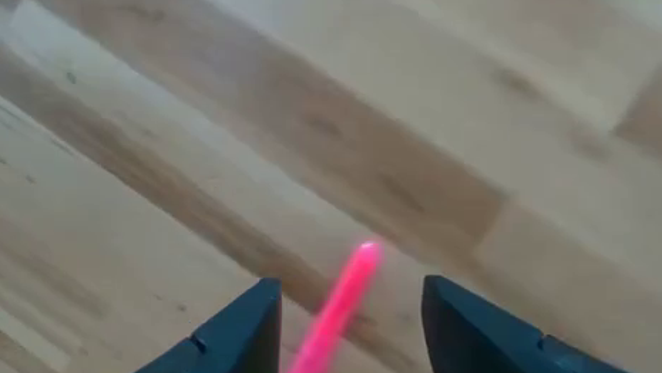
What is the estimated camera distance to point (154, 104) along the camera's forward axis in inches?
7.91

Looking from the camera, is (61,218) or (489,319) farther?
(61,218)

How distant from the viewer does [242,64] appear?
201mm

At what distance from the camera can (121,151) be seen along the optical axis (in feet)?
0.656

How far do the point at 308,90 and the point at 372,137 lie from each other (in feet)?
0.110

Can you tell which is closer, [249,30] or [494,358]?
[494,358]

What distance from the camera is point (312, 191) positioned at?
0.196m

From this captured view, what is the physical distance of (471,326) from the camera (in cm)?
7.9

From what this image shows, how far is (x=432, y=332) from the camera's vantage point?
3.86 inches

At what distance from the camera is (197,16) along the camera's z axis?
0.665ft

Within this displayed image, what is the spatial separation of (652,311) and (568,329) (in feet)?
0.110

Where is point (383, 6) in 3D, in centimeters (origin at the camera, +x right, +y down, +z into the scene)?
(2.2, -7.5, 20.0)

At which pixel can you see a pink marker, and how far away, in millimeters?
(331,332), 187 millimeters

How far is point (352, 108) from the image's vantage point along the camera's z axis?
0.197 meters

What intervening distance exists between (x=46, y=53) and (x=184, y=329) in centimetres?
13.7

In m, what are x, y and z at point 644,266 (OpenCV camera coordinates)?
(0.126, 0.032, 0.188)

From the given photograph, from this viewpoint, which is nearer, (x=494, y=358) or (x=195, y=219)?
(x=494, y=358)

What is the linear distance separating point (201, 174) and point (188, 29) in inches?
2.49
